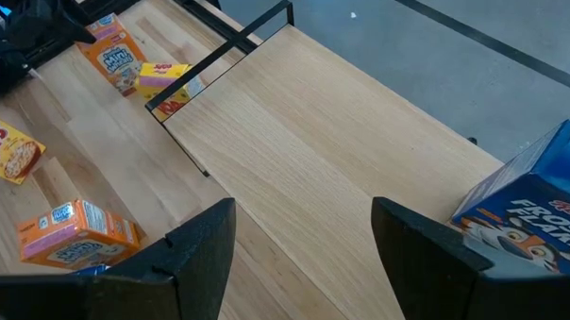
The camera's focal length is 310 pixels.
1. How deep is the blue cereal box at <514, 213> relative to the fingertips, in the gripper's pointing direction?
6.1 cm
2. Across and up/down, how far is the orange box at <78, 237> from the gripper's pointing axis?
22.7 cm left, 14.1 cm down
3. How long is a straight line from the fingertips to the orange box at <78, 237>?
32.3 cm
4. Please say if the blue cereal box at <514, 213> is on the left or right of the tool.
Right
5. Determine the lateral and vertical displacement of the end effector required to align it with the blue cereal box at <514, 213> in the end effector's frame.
12.9 cm right, 3.9 cm down
